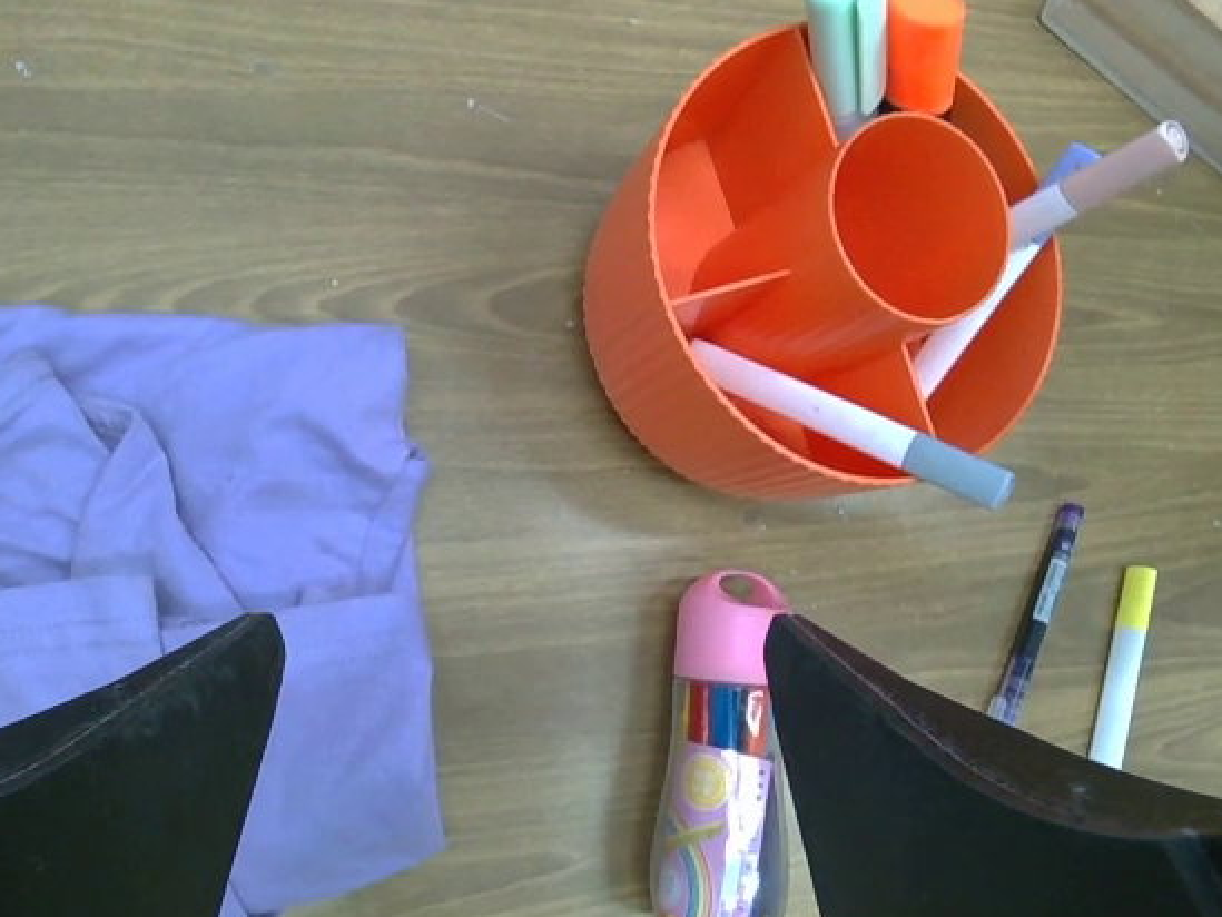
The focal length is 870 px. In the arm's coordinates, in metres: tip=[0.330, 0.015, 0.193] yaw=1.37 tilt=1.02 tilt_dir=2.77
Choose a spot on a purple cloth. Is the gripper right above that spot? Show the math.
Purple cloth: at (74, 490)
Going straight down, the gripper lands at: (426, 634)
Offset right in the image ~ -0.108 m
Offset up in the image ~ 0.044 m
Image right, in the arm's axes = (cos(yaw), sin(yaw)) = (cos(1.37), sin(1.37)) = (0.199, 0.980)
Image up, in the arm's axes = (-sin(yaw), cos(yaw)) = (-0.980, 0.199)
Move = offset right * image right + offset up * image up = -0.108 * (0.199, 0.980) + 0.044 * (-0.980, 0.199) = (-0.065, -0.097) m
New position = tip + move = (0.330, 0.015) + (-0.065, -0.097) = (0.265, -0.082) m
Distance to move = sqrt((-0.065)**2 + (-0.097)**2) = 0.117 m
Lined up (within 0.02 m)? 0.117 >= 0.02, so no
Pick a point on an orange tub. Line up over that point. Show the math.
Orange tub: at (746, 136)
Going straight down, the gripper lands at: (426, 634)
Offset right in the image ~ 0.109 m
Offset up in the image ~ 0.173 m
Image right, in the arm's axes = (cos(yaw), sin(yaw)) = (cos(1.37), sin(1.37)) = (0.199, 0.980)
Image up, in the arm's axes = (-sin(yaw), cos(yaw)) = (-0.980, 0.199)
Move = offset right * image right + offset up * image up = 0.109 * (0.199, 0.980) + 0.173 * (-0.980, 0.199) = (-0.148, 0.141) m
New position = tip + move = (0.330, 0.015) + (-0.148, 0.141) = (0.182, 0.156) m
Distance to move = sqrt((-0.148)**2 + 0.141**2) = 0.204 m
Lined up to begin with (within 0.02 m)? 0.204 >= 0.02, so no
